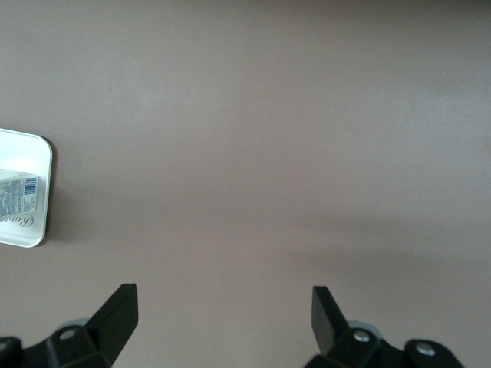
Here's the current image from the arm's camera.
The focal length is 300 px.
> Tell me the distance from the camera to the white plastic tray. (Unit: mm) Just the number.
551
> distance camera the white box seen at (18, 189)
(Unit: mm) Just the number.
516
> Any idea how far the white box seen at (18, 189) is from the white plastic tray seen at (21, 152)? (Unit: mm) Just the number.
81
